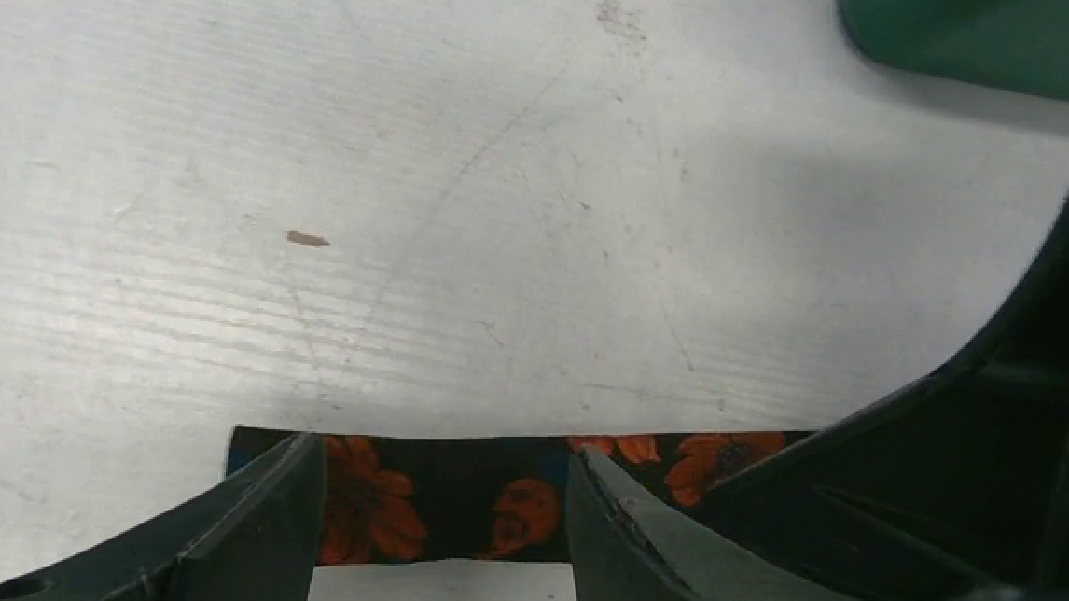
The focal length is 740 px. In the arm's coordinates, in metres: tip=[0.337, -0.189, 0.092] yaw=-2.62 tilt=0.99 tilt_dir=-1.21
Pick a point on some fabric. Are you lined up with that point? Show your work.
Fabric: pixel (407, 499)
Where the gripper would land, going straight down: (405, 451)
Gap right in the image ~ 0.001 m
Gap up in the image ~ -0.014 m
Image right, in the arm's axes = (cos(yaw), sin(yaw)) = (cos(-2.62), sin(-2.62)) = (-0.867, -0.498)
Image up, in the arm's axes = (-sin(yaw), cos(yaw)) = (0.498, -0.867)
Move = gap right * image right + gap up * image up = 0.001 * (-0.867, -0.498) + (-0.014) * (0.498, -0.867) = (-0.008, 0.012) m
Target = tip + move = (0.337, -0.189) + (-0.008, 0.012) = (0.329, -0.177) m
Distance to move = sqrt((-0.008)**2 + 0.012**2) = 0.014 m
Lined up (within 0.02 m)? 0.014 < 0.02, so yes
